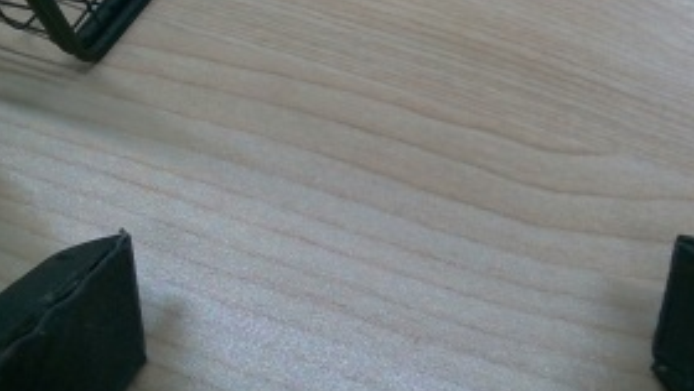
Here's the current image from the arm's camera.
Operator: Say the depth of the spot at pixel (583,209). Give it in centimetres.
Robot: It's about 10.9 cm away.
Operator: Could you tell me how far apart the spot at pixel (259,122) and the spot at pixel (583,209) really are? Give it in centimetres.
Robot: I get 7.1 cm.
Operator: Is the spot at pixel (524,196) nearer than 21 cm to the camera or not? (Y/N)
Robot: Y
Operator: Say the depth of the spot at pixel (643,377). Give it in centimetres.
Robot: Estimated at 9.3 cm.
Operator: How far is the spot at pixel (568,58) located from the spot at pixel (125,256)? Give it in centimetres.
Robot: Just about 10.8 cm.
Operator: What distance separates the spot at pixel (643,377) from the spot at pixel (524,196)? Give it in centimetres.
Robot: It comes to 4.0 cm.
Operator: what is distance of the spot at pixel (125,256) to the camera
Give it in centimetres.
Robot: 7.7 cm or so.
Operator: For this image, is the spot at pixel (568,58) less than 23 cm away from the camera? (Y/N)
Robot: Y
